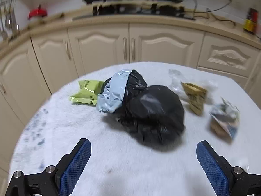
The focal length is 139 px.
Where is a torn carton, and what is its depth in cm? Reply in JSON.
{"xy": [225, 119], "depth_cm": 18.3}
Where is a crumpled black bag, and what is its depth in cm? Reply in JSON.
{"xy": [153, 114], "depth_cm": 16.3}
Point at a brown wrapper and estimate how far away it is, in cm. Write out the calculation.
Location: (195, 95)
Opposite edges: (193, 83), (202, 113)
Apparent span = √((202 − 193)² + (113 − 83)²) = 31 px
True span ≈ 5.3 cm
Distance from the camera = focal length × true span / apparent span = 139 × 5.3 / 31 = 23.8 cm
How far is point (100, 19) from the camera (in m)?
0.619
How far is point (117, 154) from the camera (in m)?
0.177
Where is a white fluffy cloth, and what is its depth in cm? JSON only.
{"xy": [120, 186], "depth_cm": 14.3}
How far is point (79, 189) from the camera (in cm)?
13.4
